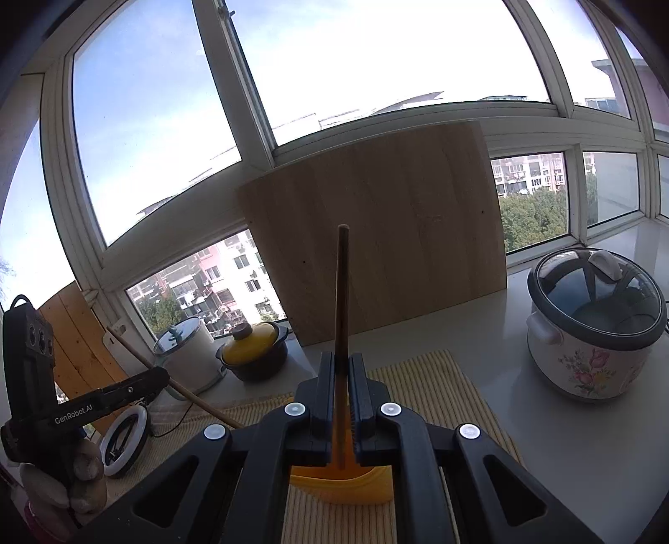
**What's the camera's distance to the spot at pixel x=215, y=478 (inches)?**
Approximately 1.8 in

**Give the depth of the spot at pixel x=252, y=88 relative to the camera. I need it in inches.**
Approximately 17.5 in

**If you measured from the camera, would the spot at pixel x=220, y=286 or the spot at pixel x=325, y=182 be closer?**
The spot at pixel x=325, y=182

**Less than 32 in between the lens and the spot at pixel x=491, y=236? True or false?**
True

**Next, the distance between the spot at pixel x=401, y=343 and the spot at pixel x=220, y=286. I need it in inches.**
Approximately 20.5 in

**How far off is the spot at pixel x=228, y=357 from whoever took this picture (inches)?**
Approximately 21.4 in

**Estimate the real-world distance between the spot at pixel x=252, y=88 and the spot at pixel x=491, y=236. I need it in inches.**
Approximately 25.9 in

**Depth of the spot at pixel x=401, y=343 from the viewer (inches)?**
Approximately 21.0 in

